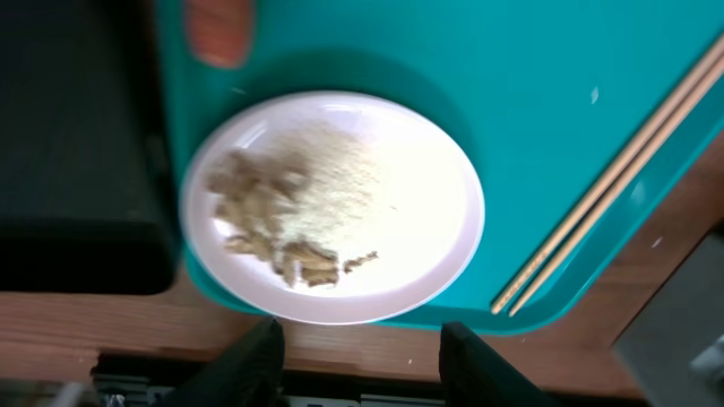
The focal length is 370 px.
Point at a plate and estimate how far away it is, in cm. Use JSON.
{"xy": [431, 236], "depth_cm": 25.5}
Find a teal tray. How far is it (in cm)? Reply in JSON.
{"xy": [539, 77], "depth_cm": 19.9}
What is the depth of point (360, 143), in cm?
21.1
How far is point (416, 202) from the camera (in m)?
0.24
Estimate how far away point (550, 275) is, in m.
0.29
